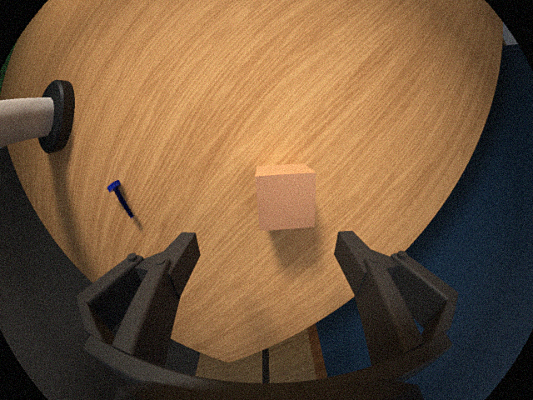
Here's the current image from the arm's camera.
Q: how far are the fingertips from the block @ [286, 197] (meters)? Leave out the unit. 0.031
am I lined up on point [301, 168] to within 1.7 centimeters no
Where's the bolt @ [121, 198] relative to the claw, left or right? left
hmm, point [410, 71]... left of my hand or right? right
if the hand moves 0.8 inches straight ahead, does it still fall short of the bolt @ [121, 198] yes
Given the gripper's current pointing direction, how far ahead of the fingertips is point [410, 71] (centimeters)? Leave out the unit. 5.8
